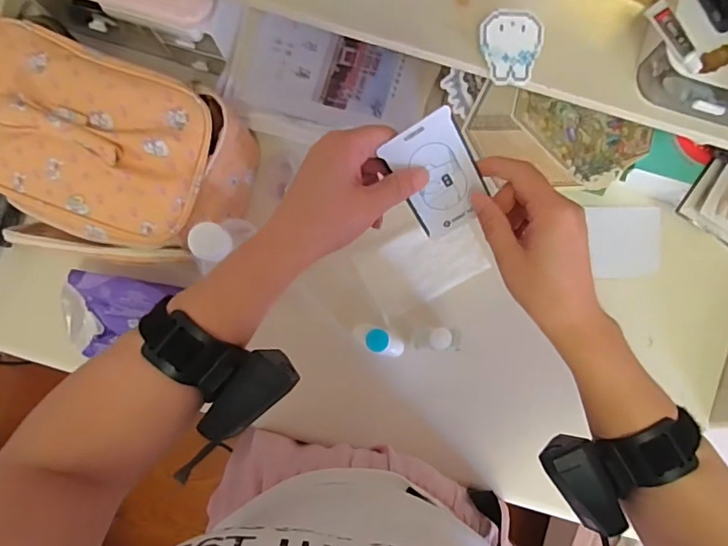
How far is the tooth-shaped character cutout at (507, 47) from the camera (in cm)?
47.2
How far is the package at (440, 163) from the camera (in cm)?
34.6
